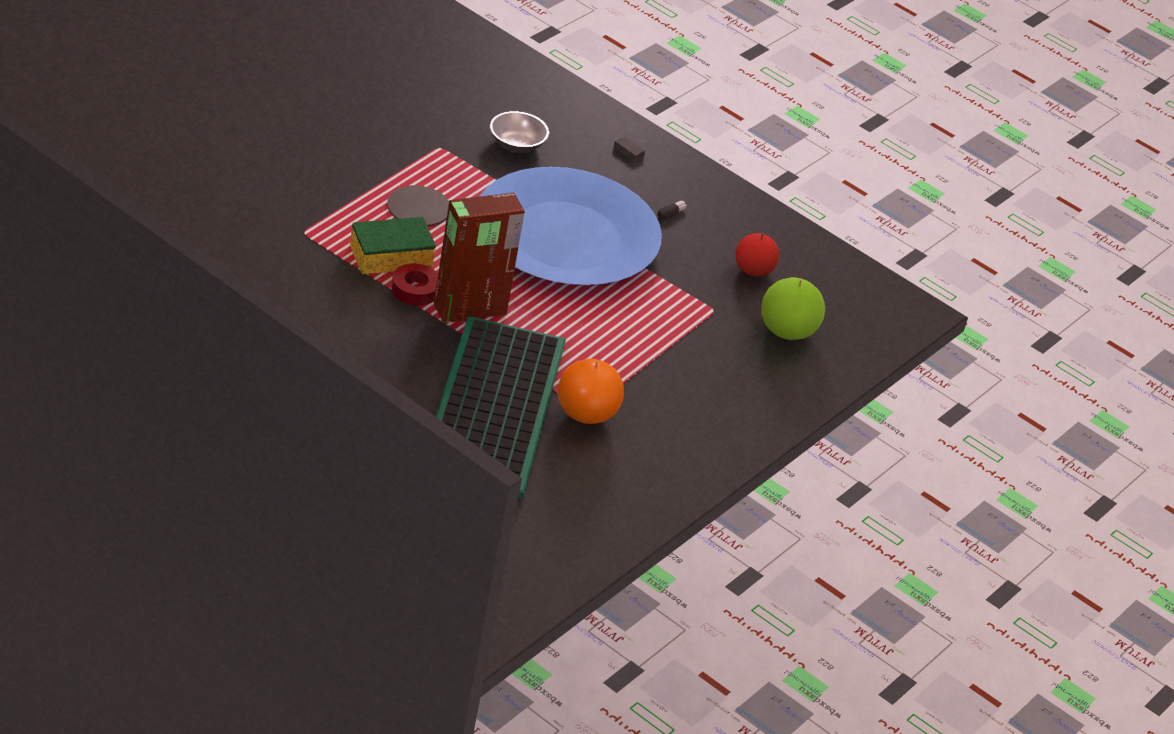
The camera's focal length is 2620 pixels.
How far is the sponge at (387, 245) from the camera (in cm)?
341.9
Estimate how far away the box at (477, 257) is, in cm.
343.4
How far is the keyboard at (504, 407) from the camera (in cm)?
325.0
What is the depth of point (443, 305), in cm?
337.8
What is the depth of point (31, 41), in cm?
371.8
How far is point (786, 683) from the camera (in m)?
4.131
